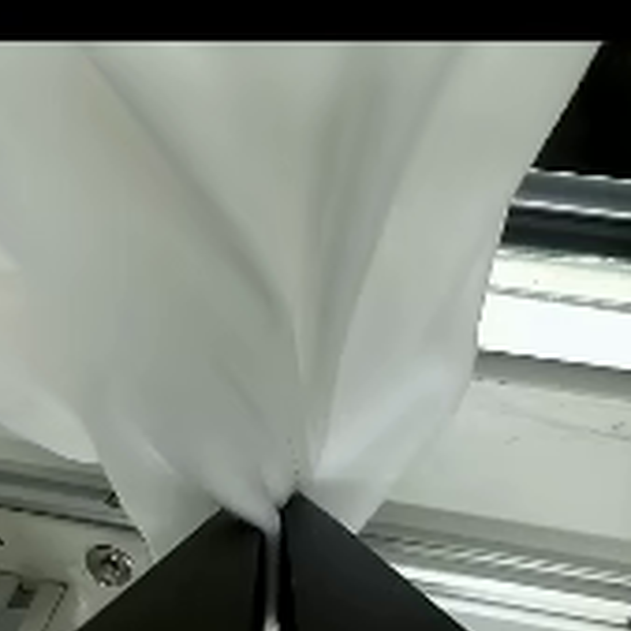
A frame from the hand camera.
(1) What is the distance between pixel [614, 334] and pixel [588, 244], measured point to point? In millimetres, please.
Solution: ~32mm
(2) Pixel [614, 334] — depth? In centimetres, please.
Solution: Looks like 27.6cm.
